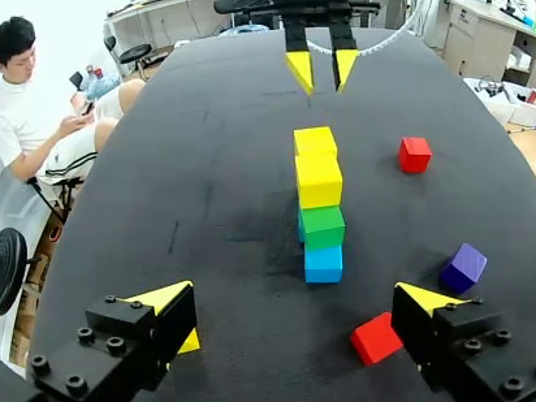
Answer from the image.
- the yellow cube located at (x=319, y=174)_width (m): 0.031
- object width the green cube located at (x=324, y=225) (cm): 3.0
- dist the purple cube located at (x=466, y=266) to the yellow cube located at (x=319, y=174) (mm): 153
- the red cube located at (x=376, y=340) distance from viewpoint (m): 0.168
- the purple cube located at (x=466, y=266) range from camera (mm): 196
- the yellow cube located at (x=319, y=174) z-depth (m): 0.194
